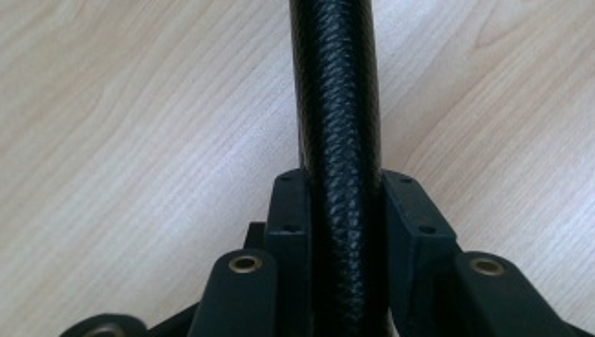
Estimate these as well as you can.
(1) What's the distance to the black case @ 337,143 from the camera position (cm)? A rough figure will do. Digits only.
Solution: 10
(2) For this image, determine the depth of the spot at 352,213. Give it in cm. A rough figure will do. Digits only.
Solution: 9
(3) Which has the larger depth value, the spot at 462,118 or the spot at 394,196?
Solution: spot at 462,118
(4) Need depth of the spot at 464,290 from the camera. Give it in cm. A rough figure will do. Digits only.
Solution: 7
